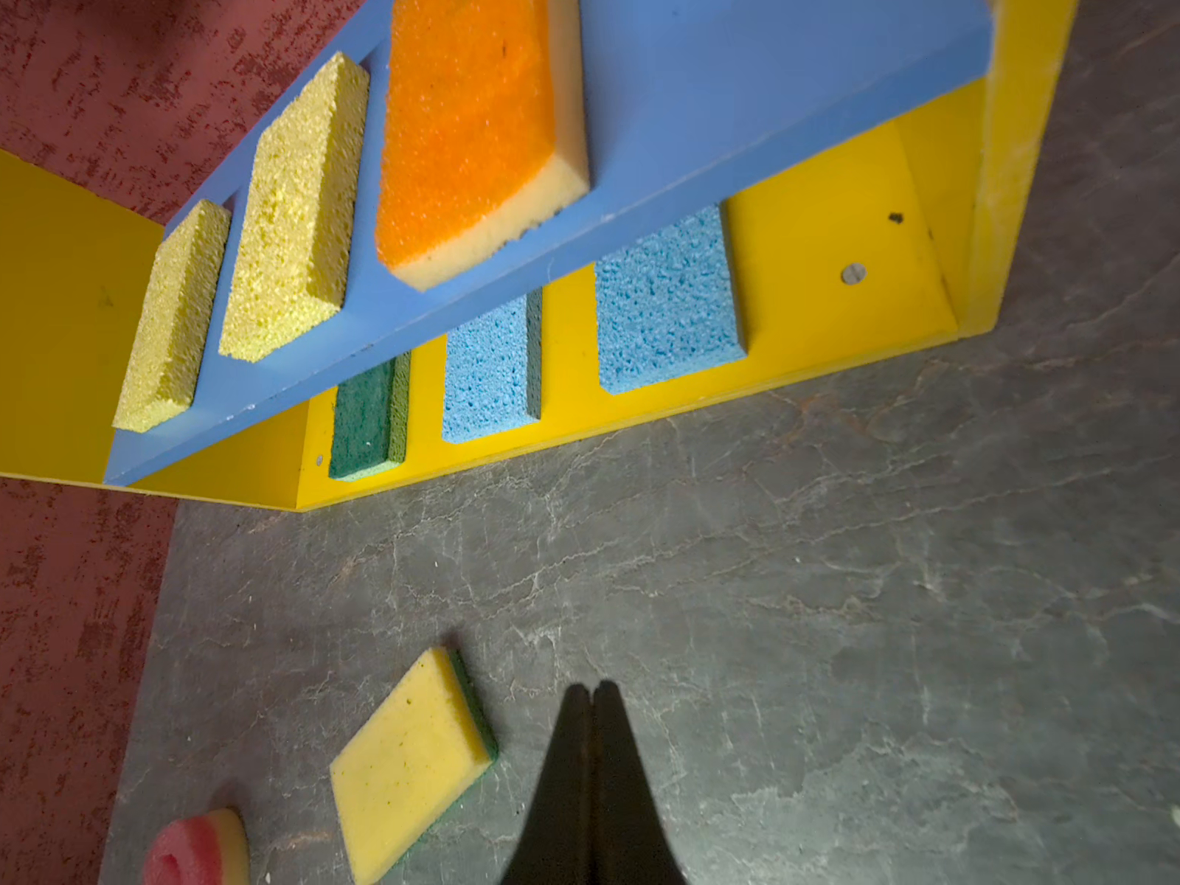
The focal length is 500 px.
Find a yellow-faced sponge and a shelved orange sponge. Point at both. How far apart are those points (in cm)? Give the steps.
Yellow-faced sponge: pixel (294, 241), depth ~ 20.3 cm
Shelved orange sponge: pixel (486, 133), depth ~ 13.5 cm
Offset in the image plane ~ 9.2 cm
Depth offset = 20.3 - 13.5 = 6.8 cm
Distance = sqrt(offset in the image plane**2 + depth offset**2) = sqrt(9.2**2 + 6.8**2) = 11.4 cm
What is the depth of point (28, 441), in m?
0.316
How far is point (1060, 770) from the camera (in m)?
0.161
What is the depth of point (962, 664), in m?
0.180
